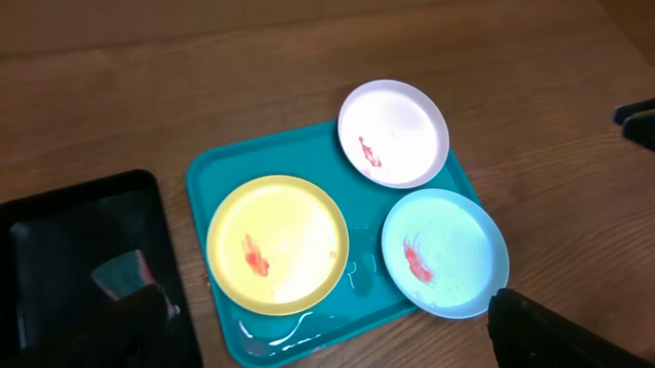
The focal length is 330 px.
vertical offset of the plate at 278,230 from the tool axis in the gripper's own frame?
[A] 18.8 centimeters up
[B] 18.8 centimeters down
B

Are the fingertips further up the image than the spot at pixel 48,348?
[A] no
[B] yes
B

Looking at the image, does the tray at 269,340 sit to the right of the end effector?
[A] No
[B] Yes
A

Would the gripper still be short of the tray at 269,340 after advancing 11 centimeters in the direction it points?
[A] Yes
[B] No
A

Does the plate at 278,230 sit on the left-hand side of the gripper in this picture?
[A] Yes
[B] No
A

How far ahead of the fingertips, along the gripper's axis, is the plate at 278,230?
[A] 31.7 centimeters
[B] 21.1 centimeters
A

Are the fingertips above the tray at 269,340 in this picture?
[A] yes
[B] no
A

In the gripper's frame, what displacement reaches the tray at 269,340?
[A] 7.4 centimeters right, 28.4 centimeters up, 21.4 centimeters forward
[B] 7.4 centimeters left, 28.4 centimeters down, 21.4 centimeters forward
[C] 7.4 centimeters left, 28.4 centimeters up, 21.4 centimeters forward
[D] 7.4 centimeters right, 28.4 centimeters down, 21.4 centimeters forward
B

